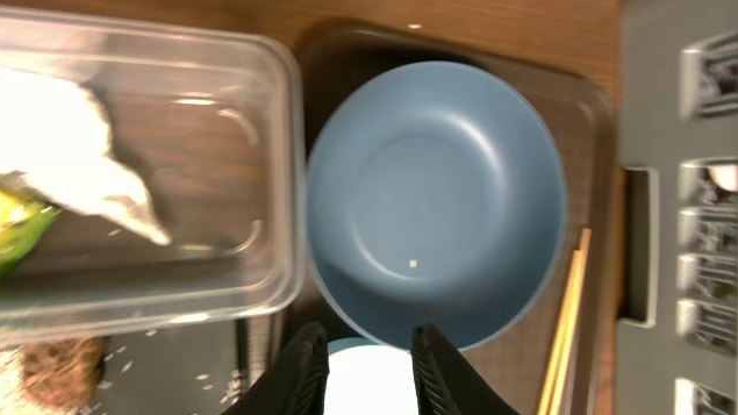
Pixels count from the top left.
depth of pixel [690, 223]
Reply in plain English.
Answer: The estimated depth of pixel [690, 223] from the camera is 31.7 cm.
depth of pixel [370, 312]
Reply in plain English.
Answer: The estimated depth of pixel [370, 312] from the camera is 26.9 cm.
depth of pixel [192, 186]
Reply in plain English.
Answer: The estimated depth of pixel [192, 186] from the camera is 25.8 cm.
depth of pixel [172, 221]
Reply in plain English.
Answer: The estimated depth of pixel [172, 221] from the camera is 25.4 cm.
